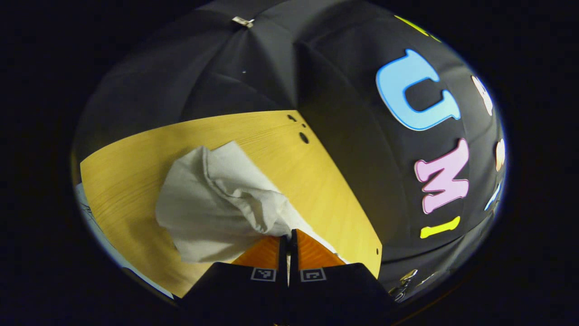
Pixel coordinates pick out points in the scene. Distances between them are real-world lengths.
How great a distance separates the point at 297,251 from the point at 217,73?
0.57 meters

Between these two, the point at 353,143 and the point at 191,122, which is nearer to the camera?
the point at 191,122

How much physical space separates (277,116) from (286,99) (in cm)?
13.2

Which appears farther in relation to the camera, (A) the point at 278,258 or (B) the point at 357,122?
(B) the point at 357,122

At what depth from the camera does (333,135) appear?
52.9cm

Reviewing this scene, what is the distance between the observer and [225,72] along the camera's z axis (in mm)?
368

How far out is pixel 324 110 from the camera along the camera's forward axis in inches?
19.33

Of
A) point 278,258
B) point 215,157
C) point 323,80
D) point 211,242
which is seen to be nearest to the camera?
point 278,258

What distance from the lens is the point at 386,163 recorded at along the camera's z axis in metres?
0.45

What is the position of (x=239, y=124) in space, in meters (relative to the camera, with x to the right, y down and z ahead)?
(-0.122, -0.113, 0.325)

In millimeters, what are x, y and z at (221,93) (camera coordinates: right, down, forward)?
(-244, -294, 419)

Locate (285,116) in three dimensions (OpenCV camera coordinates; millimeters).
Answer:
(-14, -220, 537)

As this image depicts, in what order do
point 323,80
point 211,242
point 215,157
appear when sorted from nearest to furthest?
point 211,242 → point 215,157 → point 323,80

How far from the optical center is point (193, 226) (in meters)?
0.13

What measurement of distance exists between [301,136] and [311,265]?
506 mm

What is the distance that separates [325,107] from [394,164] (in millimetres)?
350

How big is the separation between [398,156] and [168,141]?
62.3 centimetres

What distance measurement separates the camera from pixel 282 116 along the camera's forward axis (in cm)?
52.0

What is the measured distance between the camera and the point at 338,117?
0.47 meters

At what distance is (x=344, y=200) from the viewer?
0.53 meters

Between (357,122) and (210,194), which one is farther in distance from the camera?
(357,122)

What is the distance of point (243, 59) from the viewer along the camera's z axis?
1.139 feet

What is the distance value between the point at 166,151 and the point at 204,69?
1.278 feet
